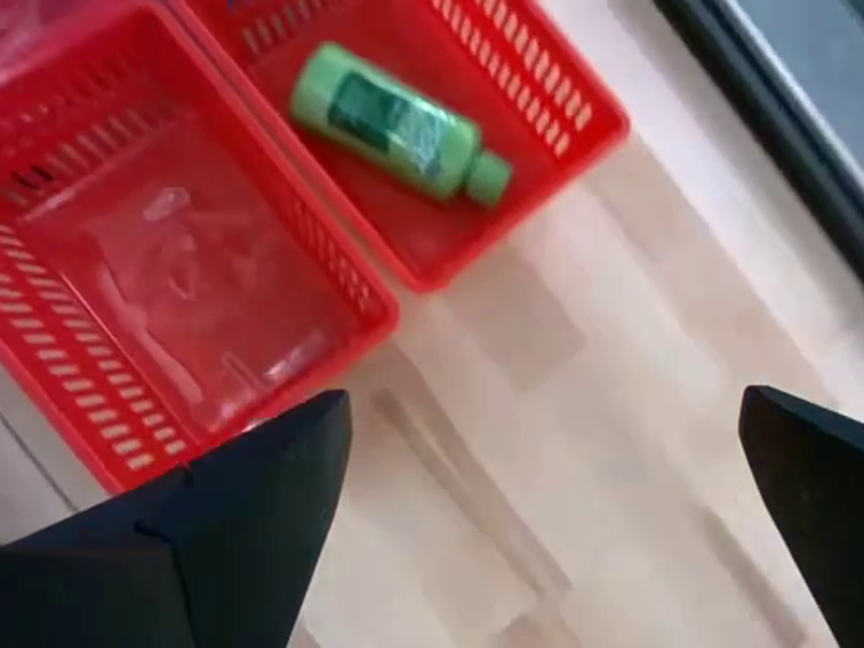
Camera's-eye view: which sideways move, right or left, would risk hitting the green bottle located at 353,101?
A. left
B. right
A

A person stands in front of the camera, facing it. Which of their hands, left or right, is nearer to the red basket located at 161,287?
A. right
B. left
A

